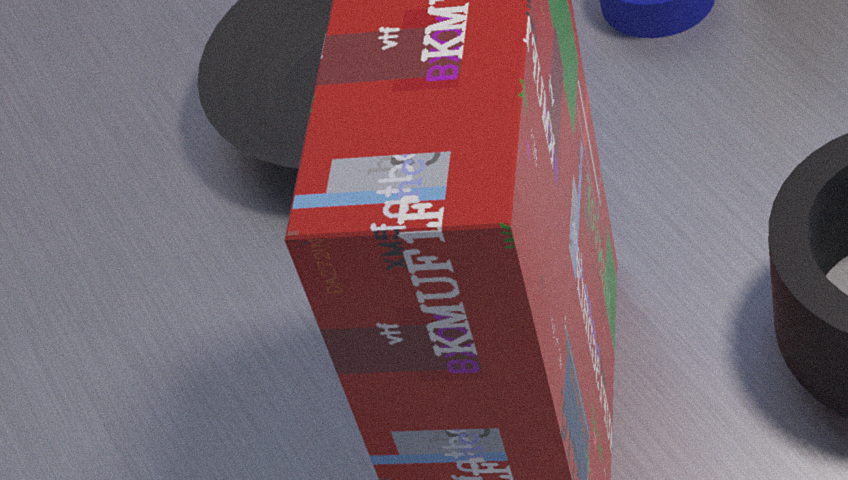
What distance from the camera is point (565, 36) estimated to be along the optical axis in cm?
52.0

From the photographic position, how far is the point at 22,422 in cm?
64.4

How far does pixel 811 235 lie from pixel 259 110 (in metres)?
0.25

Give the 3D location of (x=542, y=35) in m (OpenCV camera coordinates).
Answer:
(0.033, -0.057, 0.470)

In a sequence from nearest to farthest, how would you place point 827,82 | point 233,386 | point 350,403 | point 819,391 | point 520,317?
point 520,317 < point 350,403 < point 819,391 < point 233,386 < point 827,82

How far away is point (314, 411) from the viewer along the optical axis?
24.39 inches

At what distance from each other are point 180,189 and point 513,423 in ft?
0.95

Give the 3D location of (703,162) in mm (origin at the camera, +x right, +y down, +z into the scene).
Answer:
(110, -30, 662)

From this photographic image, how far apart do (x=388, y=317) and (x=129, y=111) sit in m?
0.35

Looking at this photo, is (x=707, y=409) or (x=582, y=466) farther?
(x=707, y=409)

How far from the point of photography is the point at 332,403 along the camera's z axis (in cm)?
62.0

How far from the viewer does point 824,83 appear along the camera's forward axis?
0.68 metres

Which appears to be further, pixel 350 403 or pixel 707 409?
pixel 707 409

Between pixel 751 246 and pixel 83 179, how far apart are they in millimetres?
288

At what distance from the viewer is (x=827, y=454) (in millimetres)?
565

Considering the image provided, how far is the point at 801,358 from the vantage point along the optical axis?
57.2cm

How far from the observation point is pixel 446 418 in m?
0.46

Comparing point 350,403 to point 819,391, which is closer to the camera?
point 350,403

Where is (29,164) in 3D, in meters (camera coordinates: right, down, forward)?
(-0.173, -0.033, 0.741)

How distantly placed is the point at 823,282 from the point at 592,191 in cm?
8.2

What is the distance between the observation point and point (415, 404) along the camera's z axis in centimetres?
45.8

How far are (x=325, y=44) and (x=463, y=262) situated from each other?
0.08 metres

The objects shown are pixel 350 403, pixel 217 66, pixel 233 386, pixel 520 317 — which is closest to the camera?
pixel 520 317
